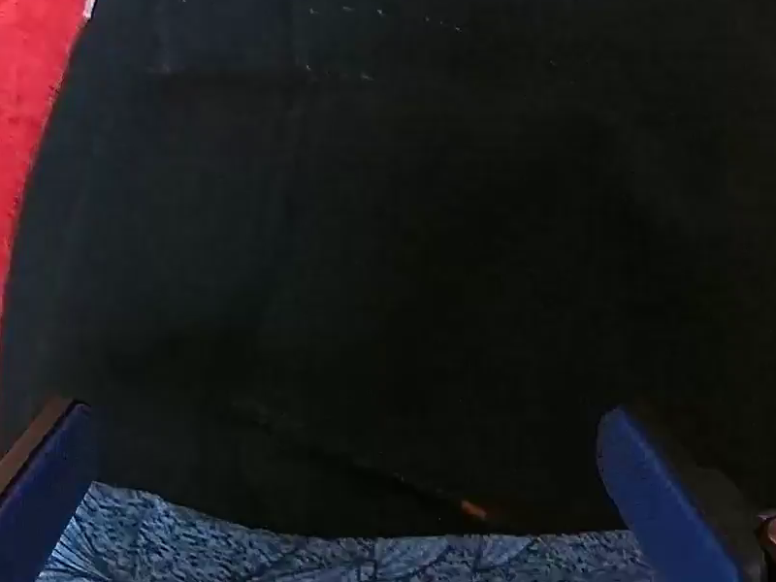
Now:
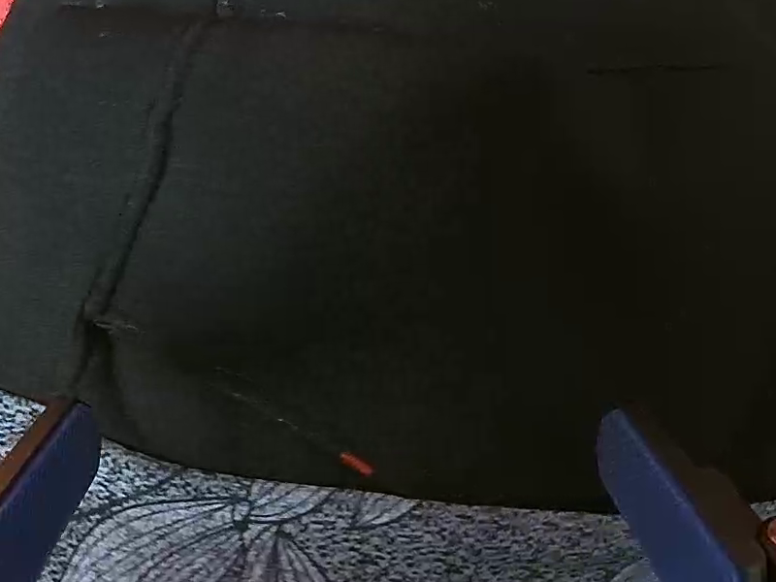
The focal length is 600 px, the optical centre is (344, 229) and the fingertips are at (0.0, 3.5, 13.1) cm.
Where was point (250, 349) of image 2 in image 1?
[365, 415]
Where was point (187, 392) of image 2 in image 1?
[300, 460]
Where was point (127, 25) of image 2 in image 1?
[201, 90]
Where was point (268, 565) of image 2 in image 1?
out of view
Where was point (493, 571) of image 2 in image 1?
out of view
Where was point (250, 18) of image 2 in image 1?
[333, 81]
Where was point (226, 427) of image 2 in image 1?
[340, 490]
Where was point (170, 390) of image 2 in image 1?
[283, 462]
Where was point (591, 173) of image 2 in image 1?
[652, 217]
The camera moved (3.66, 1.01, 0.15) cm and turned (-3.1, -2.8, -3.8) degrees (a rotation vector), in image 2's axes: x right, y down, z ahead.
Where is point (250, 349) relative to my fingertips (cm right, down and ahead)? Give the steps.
Match in image 1: (365, 415)
Lens distortion: small
Corrected for the turn = (365, 415) rotated by (3.1, 2.8, 3.8) degrees = (383, 382)
Shift in x = 383 − 250 = 133 px
Pixels from centre = 383 − 344 = 39 px
Depth = (focal length × move right − pixels from centre × move ahead) / shift = (600 × 3.66 − 39 × 0.15) / 133 = (2196 − 5.85) / 133 = 2190.15 / 133 = 16.5 cm
Right of the camera = (x − centre x) × depth / focal length = (250 − 344) × 16.5 / 600 = -2.6 cm
Down from the camera = (y − centre y) × depth / focal length = (349 − 229) × 16.5 / 600 = 3.3 cm
Offset = (right, down, depth) − fingertips = (-2.6, 3.3, 16.5) − (0.0, 3.5, 13.1) = (-2.6, -0.2, 3.4) cm
Is that point where the fingertips would close? no
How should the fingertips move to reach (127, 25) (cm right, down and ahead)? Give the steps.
Match in image 1: (201, 90)
Lens distortion: too large to triangulate
Depth by eye ≈ 17.2 cm
Right of the camera ≈ -6.8 cm
Down from the camera ≈ -6.4 cm
Offset = (right, down, depth) − fingertips = (-6.8, -6.4, 17.2) − (0.0, 3.5, 13.1) = (-6.8, -9.9, 4.1) cm
Is that point where the fingertips would close? no
